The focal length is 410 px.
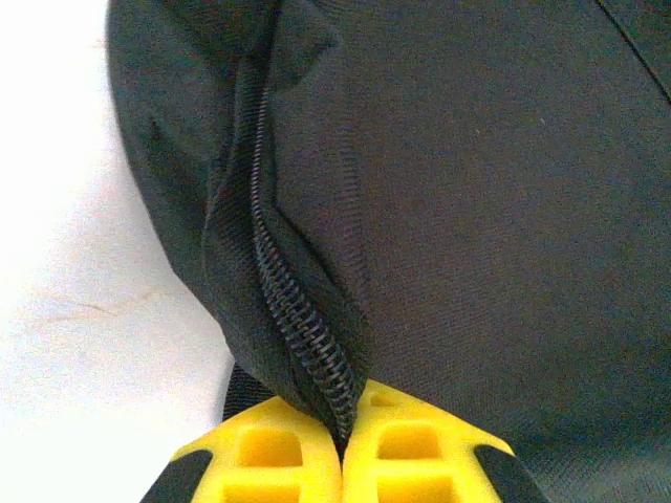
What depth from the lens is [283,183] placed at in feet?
0.295

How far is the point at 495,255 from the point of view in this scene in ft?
0.566

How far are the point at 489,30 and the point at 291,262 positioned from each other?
0.150 metres

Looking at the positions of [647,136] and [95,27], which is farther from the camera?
[647,136]

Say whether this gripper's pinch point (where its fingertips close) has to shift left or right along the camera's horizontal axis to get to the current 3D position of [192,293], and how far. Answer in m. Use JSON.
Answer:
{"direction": "left", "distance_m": 0.046}

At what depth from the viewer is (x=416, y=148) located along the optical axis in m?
0.155

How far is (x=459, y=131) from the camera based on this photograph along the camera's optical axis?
0.545 ft

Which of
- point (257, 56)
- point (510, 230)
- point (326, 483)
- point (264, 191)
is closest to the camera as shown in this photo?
point (326, 483)

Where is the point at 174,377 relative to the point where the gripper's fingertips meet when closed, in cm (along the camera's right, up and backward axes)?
(-5.1, -0.4, -3.2)

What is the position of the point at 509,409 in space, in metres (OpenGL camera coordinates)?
(0.072, -0.066, -0.170)

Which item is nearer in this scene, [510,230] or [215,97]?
[215,97]

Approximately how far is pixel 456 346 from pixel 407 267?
38 mm

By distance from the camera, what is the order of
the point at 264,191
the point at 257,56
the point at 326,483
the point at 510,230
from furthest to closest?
the point at 510,230 → the point at 257,56 → the point at 264,191 → the point at 326,483

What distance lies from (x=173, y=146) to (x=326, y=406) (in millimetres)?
80

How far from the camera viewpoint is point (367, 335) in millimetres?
81

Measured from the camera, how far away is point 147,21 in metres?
0.109

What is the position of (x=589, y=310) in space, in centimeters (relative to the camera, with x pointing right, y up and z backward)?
(12.3, -2.9, -19.7)

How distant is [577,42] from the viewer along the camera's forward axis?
0.198 m

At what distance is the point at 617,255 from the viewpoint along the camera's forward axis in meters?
0.208

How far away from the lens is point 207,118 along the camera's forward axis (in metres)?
0.108

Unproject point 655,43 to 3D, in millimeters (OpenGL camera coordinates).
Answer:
(171, 111, -218)

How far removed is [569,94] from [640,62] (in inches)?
2.22

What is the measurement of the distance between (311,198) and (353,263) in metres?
0.017

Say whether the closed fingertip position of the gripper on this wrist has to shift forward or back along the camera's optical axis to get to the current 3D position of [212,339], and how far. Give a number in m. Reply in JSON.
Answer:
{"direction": "forward", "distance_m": 0.037}

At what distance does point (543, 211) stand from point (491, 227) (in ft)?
0.116

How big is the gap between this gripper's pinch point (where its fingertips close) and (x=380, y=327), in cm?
5.1

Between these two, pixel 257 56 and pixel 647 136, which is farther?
pixel 647 136
